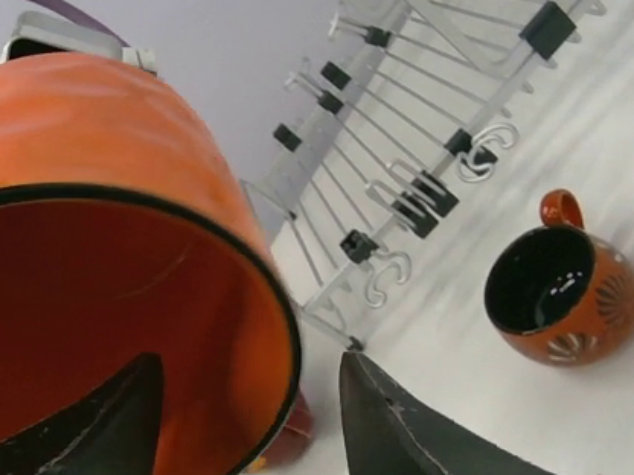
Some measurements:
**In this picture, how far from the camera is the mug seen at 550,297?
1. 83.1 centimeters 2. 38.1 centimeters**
2.

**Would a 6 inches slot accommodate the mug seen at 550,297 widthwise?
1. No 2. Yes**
2.

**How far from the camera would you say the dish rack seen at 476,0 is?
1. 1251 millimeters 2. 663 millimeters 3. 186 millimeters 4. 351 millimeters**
2.

